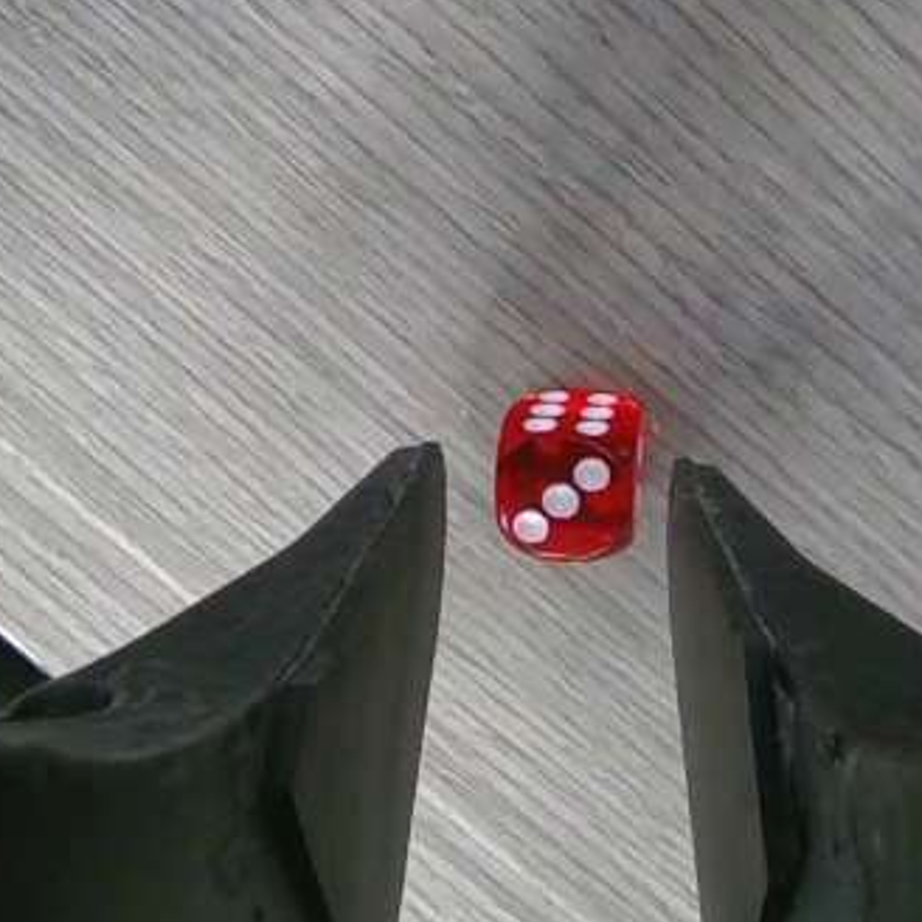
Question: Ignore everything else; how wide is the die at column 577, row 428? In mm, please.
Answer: 18 mm

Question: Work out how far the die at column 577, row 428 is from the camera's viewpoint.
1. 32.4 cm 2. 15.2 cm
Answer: 2. 15.2 cm

